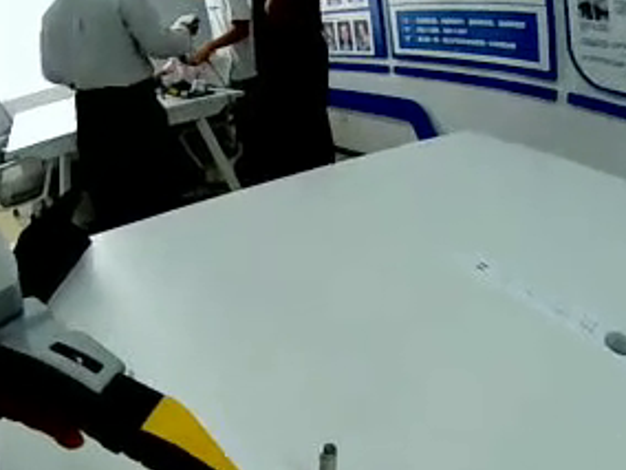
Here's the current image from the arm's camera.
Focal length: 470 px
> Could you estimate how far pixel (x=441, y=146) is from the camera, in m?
approx. 1.098 m
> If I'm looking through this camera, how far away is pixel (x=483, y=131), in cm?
approx. 253.6 cm
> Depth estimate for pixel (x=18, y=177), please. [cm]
approx. 214.3 cm
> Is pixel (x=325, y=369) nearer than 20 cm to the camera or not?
no
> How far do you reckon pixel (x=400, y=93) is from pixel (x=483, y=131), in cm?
approx. 69.9 cm
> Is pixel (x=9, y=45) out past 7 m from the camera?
no
